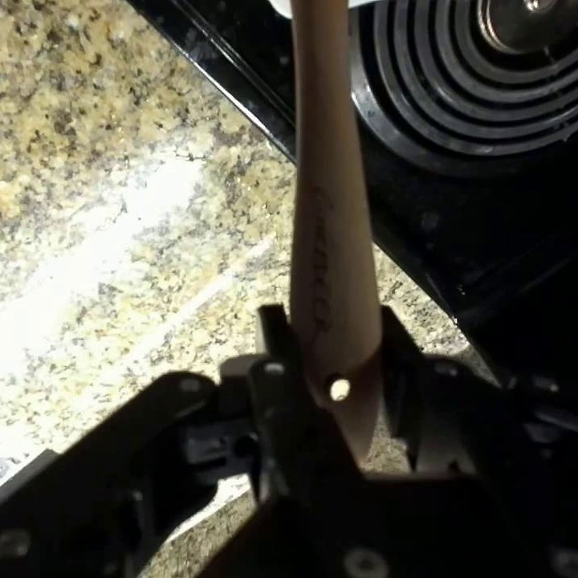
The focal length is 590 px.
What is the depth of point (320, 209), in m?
0.152
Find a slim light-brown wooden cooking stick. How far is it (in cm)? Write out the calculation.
Location: (335, 225)
Edges: (293, 230), (371, 230)
Size in pixels = 371 − 293 = 78 px
Real size ≈ 2.0 cm
Depth = focal length × real size / size in pixels = 590 × 2.0 / 78 = 15.1 cm
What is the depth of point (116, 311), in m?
0.518
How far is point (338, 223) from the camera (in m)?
0.150
